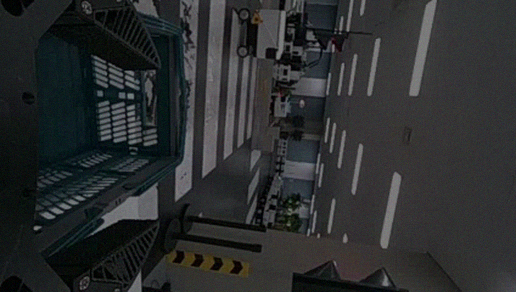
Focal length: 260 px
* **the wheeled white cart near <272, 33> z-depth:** 4.07 m
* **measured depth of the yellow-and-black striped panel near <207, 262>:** 2.46 m
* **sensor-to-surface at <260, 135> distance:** 6.92 m
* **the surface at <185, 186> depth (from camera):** 2.77 m
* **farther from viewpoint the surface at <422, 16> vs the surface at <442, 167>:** The surface at <422, 16>
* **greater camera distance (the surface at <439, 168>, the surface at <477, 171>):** The surface at <439, 168>
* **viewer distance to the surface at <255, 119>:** 6.76 m
